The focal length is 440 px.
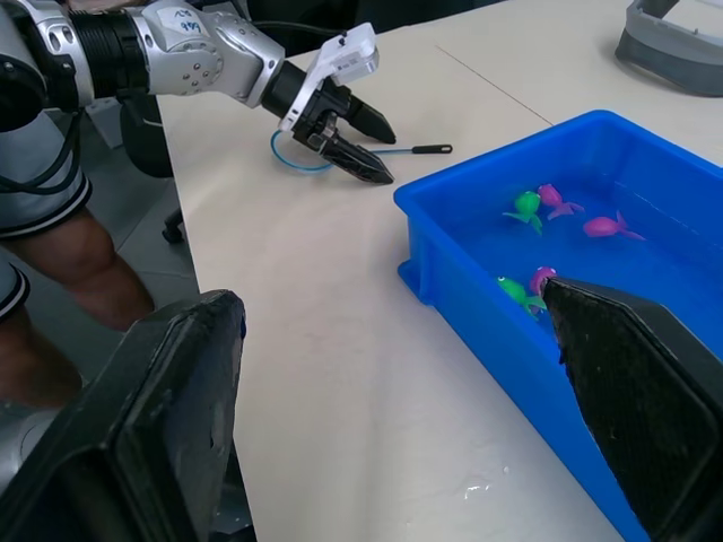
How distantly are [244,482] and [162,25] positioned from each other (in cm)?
31.5

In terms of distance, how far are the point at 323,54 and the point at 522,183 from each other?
0.641 ft

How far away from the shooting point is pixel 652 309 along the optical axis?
71mm

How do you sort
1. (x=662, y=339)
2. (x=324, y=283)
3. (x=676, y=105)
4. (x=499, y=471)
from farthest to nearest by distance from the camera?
1. (x=676, y=105)
2. (x=324, y=283)
3. (x=499, y=471)
4. (x=662, y=339)

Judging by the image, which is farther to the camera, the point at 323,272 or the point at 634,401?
the point at 323,272

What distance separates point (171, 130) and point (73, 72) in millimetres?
227

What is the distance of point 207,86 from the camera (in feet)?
1.195

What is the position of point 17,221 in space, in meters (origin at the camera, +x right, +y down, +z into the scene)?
(-0.543, -0.072, 0.690)

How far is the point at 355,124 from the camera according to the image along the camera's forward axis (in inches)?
17.36

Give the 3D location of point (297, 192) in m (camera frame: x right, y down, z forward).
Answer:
(-0.062, -0.072, 0.424)

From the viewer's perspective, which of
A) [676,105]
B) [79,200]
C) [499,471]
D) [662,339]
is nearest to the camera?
[662,339]

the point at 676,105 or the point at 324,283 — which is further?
the point at 676,105

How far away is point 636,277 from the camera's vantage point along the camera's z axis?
31.2cm

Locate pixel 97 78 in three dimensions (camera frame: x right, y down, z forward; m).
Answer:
(-0.188, -0.134, 0.311)

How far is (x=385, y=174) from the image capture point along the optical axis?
0.411m

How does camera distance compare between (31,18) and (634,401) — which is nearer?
(634,401)

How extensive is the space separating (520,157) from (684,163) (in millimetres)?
107

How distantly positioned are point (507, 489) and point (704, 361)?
0.211 m

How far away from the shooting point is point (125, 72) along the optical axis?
0.317m

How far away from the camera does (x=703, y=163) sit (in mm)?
292

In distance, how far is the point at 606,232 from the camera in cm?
32.4

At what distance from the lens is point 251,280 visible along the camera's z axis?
14.06 inches

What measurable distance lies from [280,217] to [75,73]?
182 millimetres
